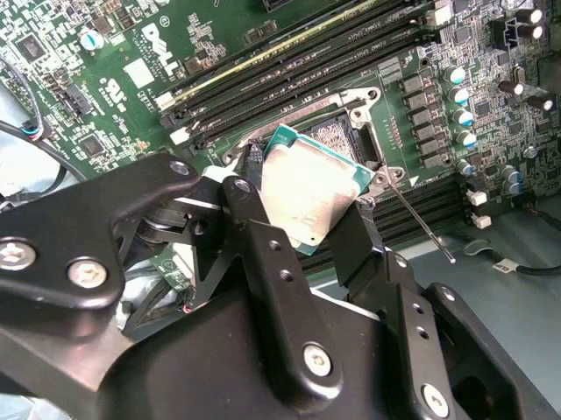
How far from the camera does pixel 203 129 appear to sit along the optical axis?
0.675 ft

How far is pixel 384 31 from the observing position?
0.18m

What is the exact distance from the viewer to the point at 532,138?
0.706 ft

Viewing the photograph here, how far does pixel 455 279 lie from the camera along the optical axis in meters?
0.22

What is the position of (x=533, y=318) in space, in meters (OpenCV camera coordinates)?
(0.136, 0.060, 0.184)

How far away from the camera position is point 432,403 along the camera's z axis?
6.6 centimetres

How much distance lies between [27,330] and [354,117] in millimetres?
182

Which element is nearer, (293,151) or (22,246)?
(22,246)

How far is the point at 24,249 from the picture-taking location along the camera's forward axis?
6.1 centimetres

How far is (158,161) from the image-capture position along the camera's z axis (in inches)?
4.06

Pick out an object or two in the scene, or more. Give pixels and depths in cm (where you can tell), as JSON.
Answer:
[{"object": "cpu", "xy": [310, 186], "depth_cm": 14.6}, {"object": "slim wire locking lever", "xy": [423, 225]}]

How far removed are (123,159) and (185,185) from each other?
140 mm

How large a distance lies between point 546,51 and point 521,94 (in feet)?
0.08

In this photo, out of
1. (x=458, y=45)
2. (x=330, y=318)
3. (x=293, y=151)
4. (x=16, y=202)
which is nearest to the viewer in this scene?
(x=330, y=318)

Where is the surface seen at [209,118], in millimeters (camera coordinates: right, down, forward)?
(-40, -52, 202)

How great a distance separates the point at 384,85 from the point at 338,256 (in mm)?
112

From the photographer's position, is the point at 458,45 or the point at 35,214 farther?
the point at 458,45

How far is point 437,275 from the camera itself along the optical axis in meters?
0.23
